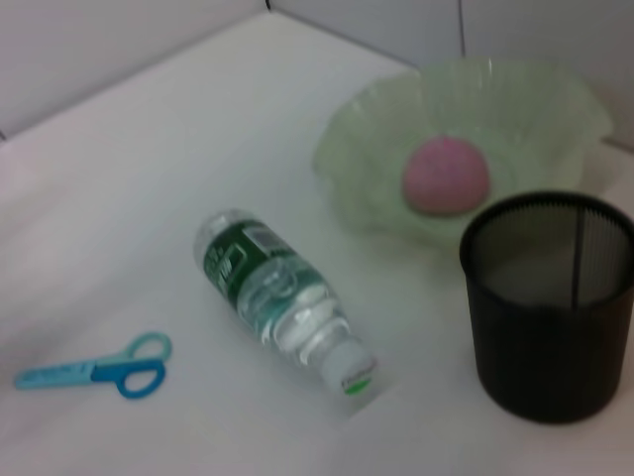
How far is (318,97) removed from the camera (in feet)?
2.151

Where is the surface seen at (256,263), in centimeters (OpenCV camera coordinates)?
(-4.5, 1.6, 39.9)

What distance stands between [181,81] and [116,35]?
0.113 m

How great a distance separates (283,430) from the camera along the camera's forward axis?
375 mm

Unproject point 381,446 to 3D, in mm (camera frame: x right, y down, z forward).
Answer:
(34, 121, 352)

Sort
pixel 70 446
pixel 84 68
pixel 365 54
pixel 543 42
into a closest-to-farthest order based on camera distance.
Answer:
1. pixel 70 446
2. pixel 543 42
3. pixel 365 54
4. pixel 84 68

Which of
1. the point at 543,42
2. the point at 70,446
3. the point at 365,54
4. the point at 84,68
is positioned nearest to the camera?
the point at 70,446

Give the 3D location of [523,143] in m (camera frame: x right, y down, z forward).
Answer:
(0.168, -0.081, 0.508)

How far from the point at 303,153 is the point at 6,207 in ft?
1.066

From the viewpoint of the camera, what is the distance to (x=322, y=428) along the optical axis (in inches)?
14.54

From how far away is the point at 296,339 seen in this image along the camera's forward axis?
0.365 meters

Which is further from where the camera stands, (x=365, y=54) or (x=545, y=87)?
(x=365, y=54)

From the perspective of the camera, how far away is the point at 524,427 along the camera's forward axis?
34.1 centimetres

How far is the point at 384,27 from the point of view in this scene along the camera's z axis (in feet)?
2.137

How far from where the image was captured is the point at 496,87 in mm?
520

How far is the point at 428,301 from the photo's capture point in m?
0.421

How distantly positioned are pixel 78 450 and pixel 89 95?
0.545 meters

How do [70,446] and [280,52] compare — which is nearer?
[70,446]

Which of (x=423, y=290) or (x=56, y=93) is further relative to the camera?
(x=56, y=93)

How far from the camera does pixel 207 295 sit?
0.477m

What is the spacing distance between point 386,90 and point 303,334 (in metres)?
0.270

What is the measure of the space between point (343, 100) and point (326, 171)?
0.588ft

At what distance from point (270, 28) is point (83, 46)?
0.241 metres
